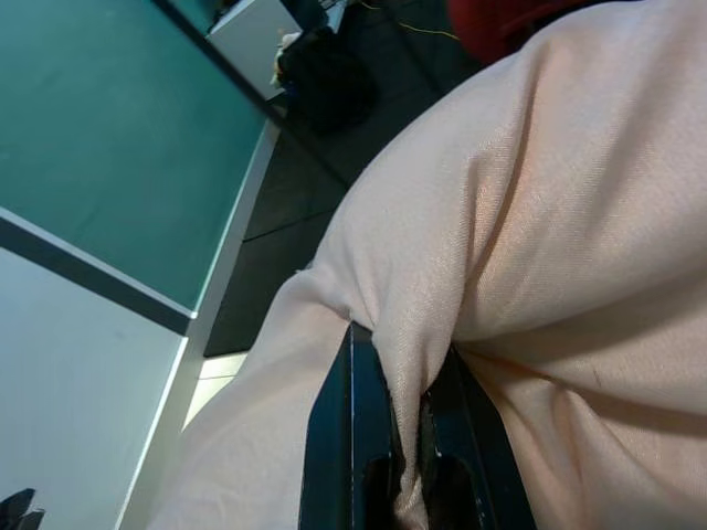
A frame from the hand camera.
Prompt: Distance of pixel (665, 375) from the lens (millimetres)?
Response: Looks like 81 mm.

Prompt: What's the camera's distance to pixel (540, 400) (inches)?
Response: The camera is 4 in from pixel (540, 400).

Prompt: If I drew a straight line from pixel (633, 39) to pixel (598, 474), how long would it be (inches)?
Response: 3 in

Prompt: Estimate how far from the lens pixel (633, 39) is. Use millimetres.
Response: About 80 mm.

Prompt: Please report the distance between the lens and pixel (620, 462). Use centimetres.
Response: I'd estimate 9 cm.

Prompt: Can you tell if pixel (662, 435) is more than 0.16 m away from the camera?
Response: no

